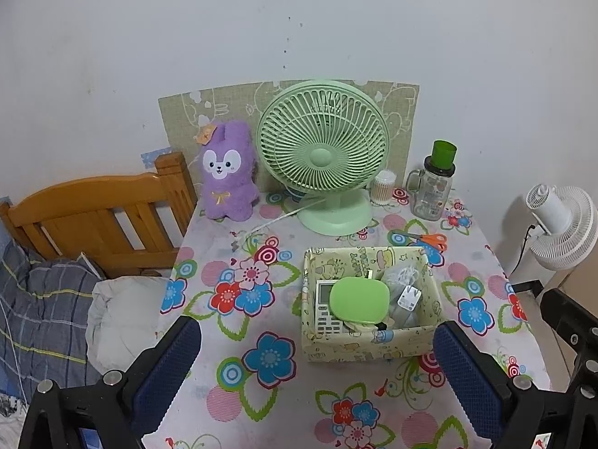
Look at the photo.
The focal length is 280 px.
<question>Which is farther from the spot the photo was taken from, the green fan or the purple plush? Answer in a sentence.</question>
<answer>The purple plush sits farther back.</answer>
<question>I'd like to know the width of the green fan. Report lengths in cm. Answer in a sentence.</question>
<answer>It's about 21.6 cm across.</answer>
